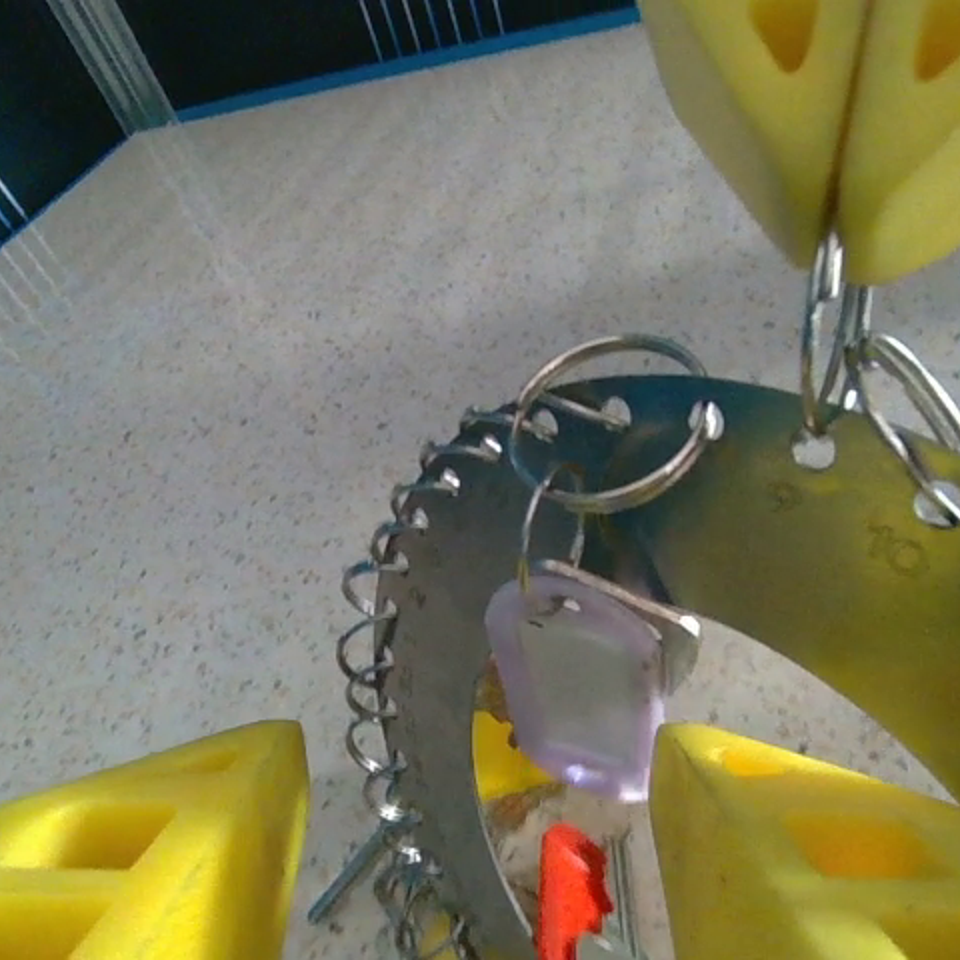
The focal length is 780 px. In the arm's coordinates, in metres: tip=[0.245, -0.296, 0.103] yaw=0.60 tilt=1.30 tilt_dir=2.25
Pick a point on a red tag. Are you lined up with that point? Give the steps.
Red tag: at (575, 895)
Where the gripper would land, going straight down: (575, 925)
Error right in the picture ≈ 0.000 m
Error up in the picture ≈ 0.005 m
Picture right, in the arm's axes = (cos(yaw), sin(yaw)) = (cos(0.60), sin(0.60)) = (0.825, 0.565)
Picture up, in the arm's axes = (-sin(yaw), cos(yaw)) = (-0.565, 0.825)
Move = error right × picture right + error up × picture up = 0.000 × (0.825, 0.565) + 0.005 × (-0.565, 0.825) = (-0.003, 0.004) m
Target = tip + move = (0.245, -0.296) + (-0.003, 0.004) = (0.242, -0.292) m
Distance to move = √((-0.003)² + 0.004²) = 0.005 m
Lined up (within 0.02 m)? 0.005 < 0.02, so yes
